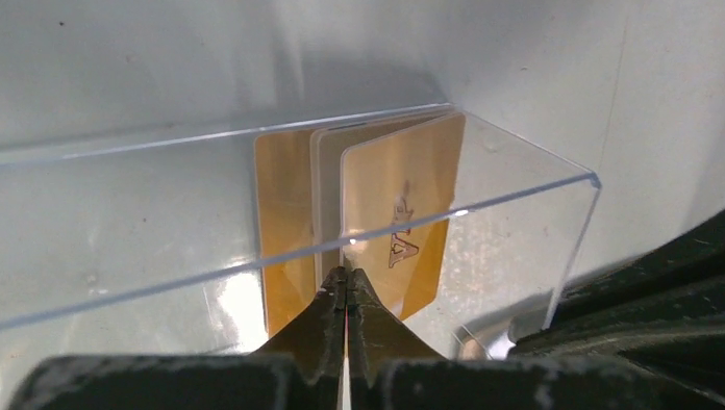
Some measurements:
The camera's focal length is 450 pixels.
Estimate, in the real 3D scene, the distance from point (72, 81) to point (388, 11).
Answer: 8.6 cm
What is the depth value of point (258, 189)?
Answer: 14.1 cm
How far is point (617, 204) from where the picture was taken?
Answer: 24.5 cm
